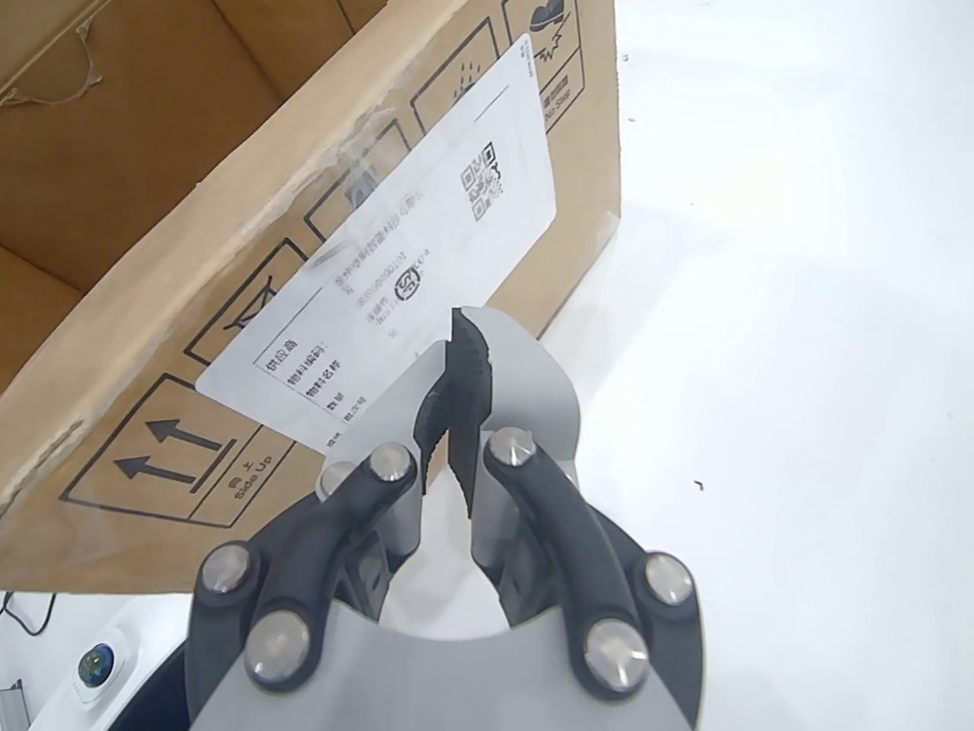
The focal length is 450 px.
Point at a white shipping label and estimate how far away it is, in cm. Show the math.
Position in the image: (418, 242)
Endpoints: (262, 423), (543, 125)
Apparent size = √((543 - 262)² + (423 - 125)²) = 410 px
Physical size ≈ 12.9 cm
Distance from the camera = focal length · physical size / apparent size = 450 · 12.9 / 410 = 14.2 cm
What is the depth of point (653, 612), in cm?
6.5
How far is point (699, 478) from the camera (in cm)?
18.7
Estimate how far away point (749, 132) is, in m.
0.25
